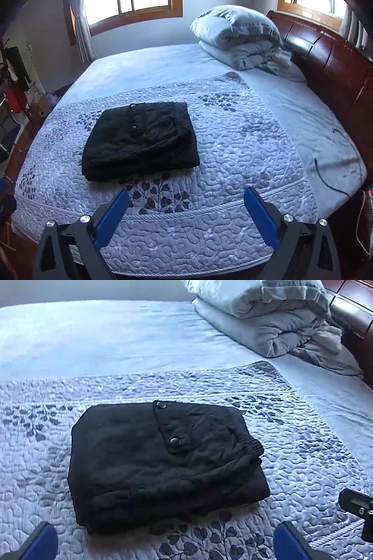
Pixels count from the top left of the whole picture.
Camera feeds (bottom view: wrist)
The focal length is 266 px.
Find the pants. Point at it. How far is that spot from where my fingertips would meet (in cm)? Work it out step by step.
Where the fingertips would meet: at (163, 520), depth ≈ 13.1 cm
Pants: at (163, 462), depth ≈ 45.2 cm
Forward = object depth - fingertip depth = 45.2 - 13.1 = 32.1 cm
Right of the fingertips ≈ 0.0 cm
Down from the fingertips ≈ -1.6 cm
Straight-line distance = √(forward² + right² + down²) = √(32.1² + 0.0² + (-1.6)²) = 32.1 cm
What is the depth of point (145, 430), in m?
0.504
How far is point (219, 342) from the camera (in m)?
1.091
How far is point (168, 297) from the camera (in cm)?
190.7
